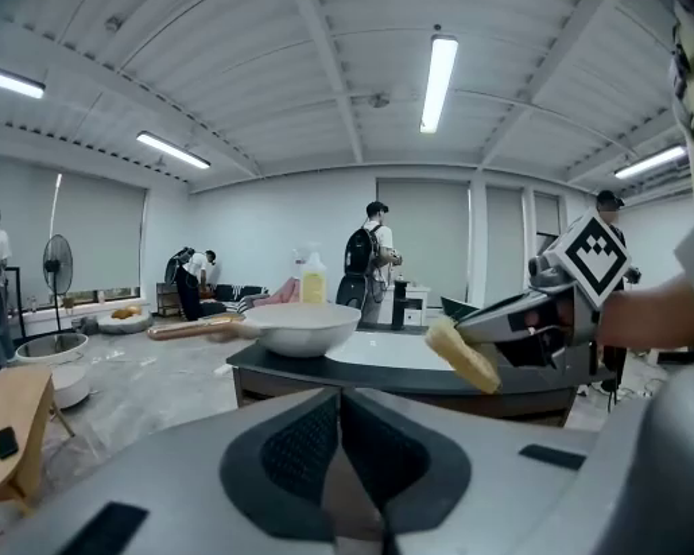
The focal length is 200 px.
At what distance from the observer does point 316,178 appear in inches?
136.71

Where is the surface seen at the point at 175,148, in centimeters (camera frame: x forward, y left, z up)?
(199.9, 229.3, 181.0)

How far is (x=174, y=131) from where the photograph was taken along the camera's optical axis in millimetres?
2004

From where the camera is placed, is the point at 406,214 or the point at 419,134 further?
the point at 406,214

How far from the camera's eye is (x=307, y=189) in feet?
11.473

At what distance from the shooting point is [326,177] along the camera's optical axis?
135.26 inches

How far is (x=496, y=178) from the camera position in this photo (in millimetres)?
2919

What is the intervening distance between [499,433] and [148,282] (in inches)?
199.93

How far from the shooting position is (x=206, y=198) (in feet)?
12.874

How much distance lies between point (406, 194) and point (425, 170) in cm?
52.5

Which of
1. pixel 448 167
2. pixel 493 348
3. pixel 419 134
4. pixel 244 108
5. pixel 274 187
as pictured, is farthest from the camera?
pixel 274 187

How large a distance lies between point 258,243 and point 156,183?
2.654 meters

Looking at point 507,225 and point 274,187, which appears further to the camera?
point 274,187

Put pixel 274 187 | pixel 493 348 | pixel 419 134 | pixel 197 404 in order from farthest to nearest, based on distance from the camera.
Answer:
pixel 274 187, pixel 419 134, pixel 197 404, pixel 493 348

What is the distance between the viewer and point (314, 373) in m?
0.378

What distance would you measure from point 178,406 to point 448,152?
453.9 cm

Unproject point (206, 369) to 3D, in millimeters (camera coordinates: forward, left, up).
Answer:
(1638, 1386, -909)

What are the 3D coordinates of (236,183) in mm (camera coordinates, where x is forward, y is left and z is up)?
(3785, 2313, 2025)

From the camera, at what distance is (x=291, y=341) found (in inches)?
15.56

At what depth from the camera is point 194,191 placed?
3860 mm

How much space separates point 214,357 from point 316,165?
3.297 metres

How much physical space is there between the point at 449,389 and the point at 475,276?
10.629 feet

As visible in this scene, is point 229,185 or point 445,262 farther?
point 229,185
